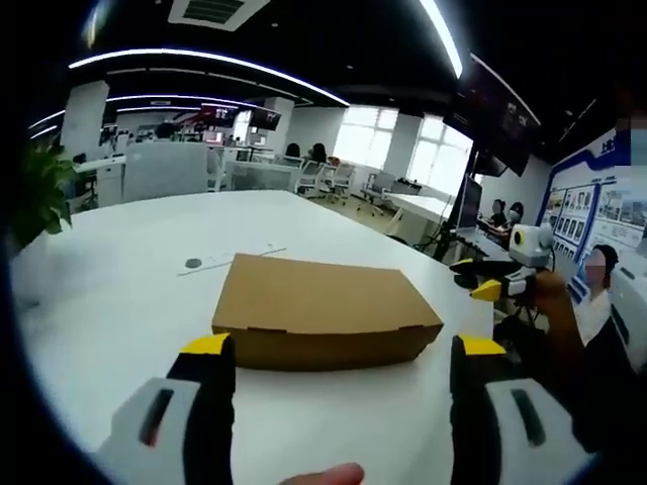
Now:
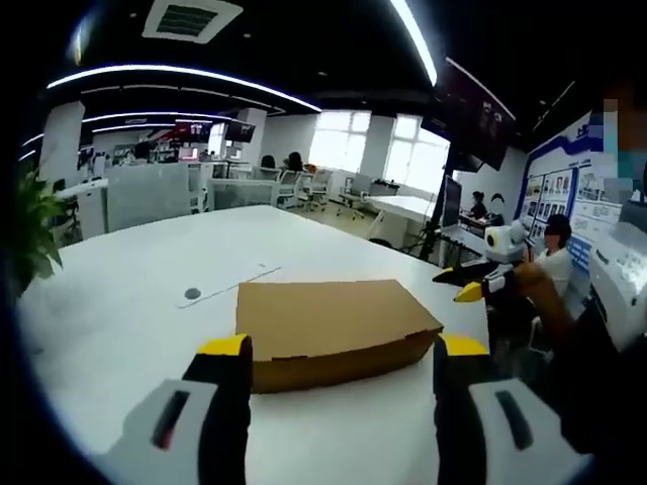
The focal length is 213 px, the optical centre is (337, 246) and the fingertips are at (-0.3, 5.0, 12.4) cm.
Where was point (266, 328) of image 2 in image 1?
[255, 301]
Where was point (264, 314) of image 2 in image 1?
[255, 287]
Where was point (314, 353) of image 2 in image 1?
[299, 329]
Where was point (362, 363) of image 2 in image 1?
[359, 352]
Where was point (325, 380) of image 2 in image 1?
[319, 364]
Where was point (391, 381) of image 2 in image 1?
[391, 375]
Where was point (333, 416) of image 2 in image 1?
[327, 403]
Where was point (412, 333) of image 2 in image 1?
[408, 326]
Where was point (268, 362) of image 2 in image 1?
[250, 331]
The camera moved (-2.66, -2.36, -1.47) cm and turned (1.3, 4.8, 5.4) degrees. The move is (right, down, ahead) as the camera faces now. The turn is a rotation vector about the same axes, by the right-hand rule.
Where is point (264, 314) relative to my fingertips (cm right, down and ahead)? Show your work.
Same point in image 1: (255, 287)
Lens distortion: small
Without the rotation = (255, 287) rotated by (-1.3, -4.8, -5.4) degrees = (238, 302)
Parallax in x = 238 - 264 = -26 px
Pixels from centre = 238 - 337 = -99 px
Depth = (focal length * move right - pixels from centre * move ahead) / parallax = (213 * (-2.66) - (-99) * (-1.47)) / (-26) = (-566.58 - 145.53) / (-26) = -712.11 / (-26) = 27.4 cm
Right of the camera ~ -10.2 cm
Down from the camera ~ 9.5 cm
Offset = (right, down, depth) - fingertips = (-10.2, 9.5, 27.4) - (-0.3, 5.0, 12.4) = (-9.9, 4.5, 15.0) cm
Between the fingers? no
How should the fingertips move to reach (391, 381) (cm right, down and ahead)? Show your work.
Same point in image 1: (391, 375)
Lens distortion: too large to triangulate
Estimated depth ~ 29.1 cm
Right of the camera ~ 9.0 cm
Down from the camera ~ 22.2 cm
Offset = (right, down, depth) - fingertips = (9.0, 22.2, 29.1) - (-0.3, 5.0, 12.4) = (9.3, 17.2, 16.7) cm
Between the fingers? no
